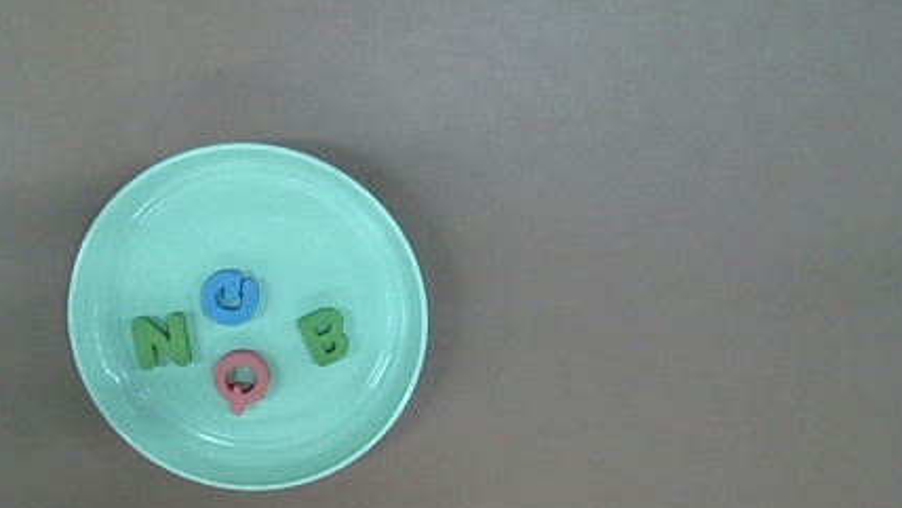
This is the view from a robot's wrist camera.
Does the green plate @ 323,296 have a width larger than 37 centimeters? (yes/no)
No.
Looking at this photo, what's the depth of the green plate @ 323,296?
47.2 centimeters.
